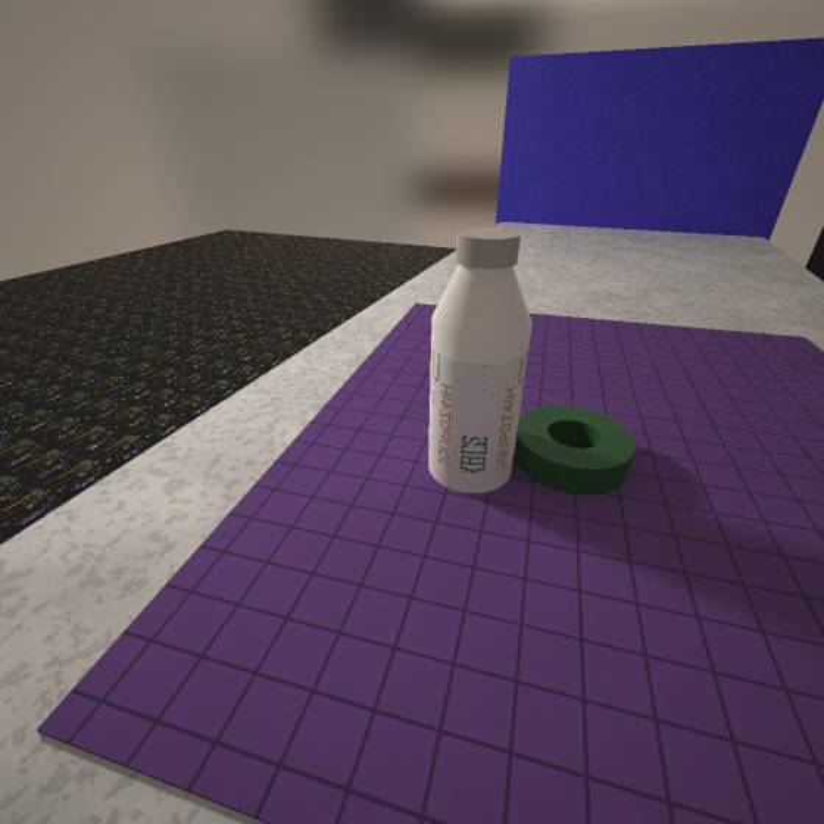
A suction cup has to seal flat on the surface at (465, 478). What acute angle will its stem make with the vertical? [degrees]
roughly 90°
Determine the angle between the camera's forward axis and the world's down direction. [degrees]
roughly 59°
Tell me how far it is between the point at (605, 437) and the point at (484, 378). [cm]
roughly 10 centimetres
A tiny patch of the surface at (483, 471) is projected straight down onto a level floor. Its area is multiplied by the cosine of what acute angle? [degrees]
roughly 89°
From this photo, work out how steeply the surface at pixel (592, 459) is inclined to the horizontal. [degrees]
roughly 0°
